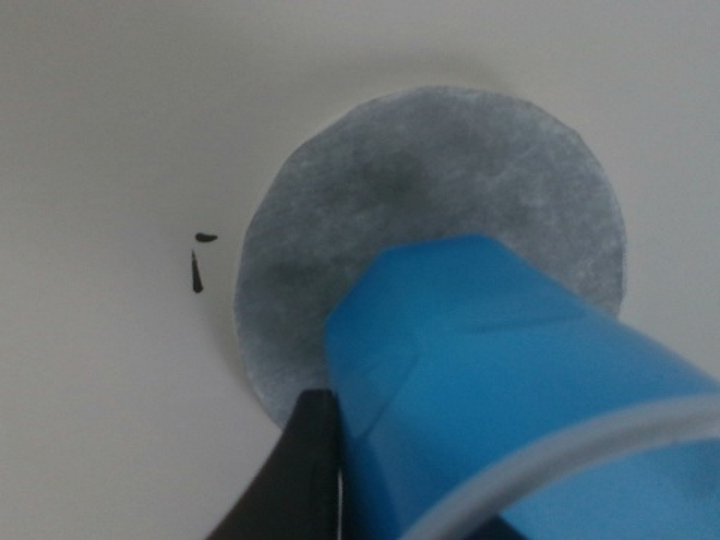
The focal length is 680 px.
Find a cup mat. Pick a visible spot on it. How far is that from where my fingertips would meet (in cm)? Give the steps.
Where the fingertips would meet: at (353, 447), depth ≈ 11.9 cm
Cup mat: at (347, 195), depth ≈ 12.7 cm
Ahead = object depth − fingertip depth = 12.7 − 11.9 = 0.8 cm
Right of the fingertips ≈ -0.1 cm
Down from the fingertips ≈ -4.5 cm
Straight-line distance = √(ahead² + right² + down²) = √(0.8² + (-0.1)² + (-4.5)²) = 4.6 cm
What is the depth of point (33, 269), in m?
0.14
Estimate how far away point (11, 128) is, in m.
0.13
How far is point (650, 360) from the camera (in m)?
0.16
